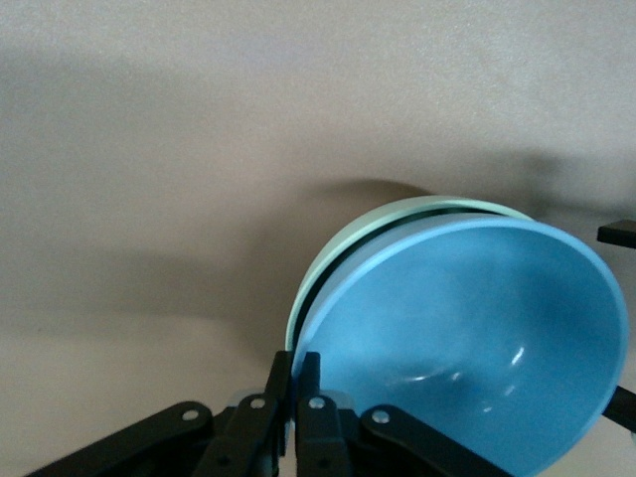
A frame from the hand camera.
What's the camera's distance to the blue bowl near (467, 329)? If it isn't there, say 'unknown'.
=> 19.8 cm
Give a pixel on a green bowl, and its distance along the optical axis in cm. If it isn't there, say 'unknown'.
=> (397, 213), 16.1 cm
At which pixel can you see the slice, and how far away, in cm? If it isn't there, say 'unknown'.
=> unknown
